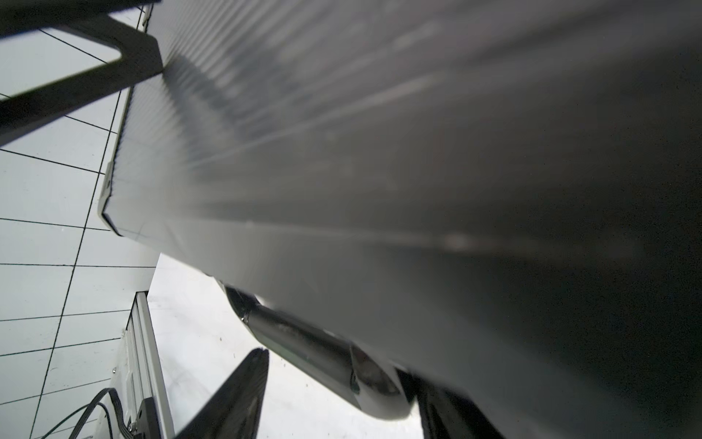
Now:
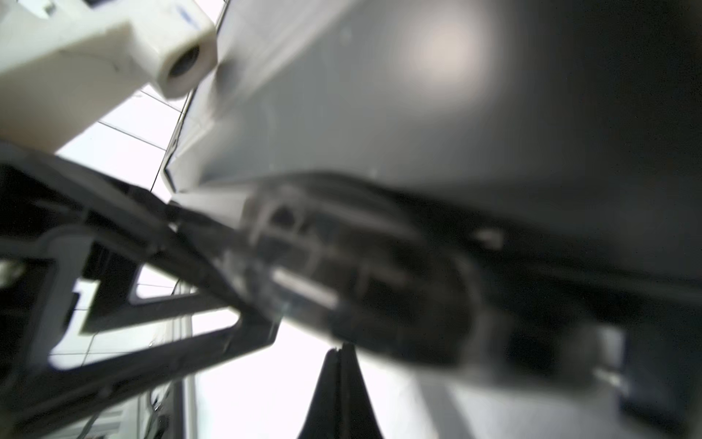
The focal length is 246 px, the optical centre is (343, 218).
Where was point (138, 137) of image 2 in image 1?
[60, 163]
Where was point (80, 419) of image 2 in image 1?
moved
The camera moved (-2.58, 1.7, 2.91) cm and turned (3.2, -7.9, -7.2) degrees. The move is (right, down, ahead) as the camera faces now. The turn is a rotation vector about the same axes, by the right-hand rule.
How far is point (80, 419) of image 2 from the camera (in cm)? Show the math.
In image 1: it moved, so can't triangulate
Estimated depth ≈ 6.2 cm
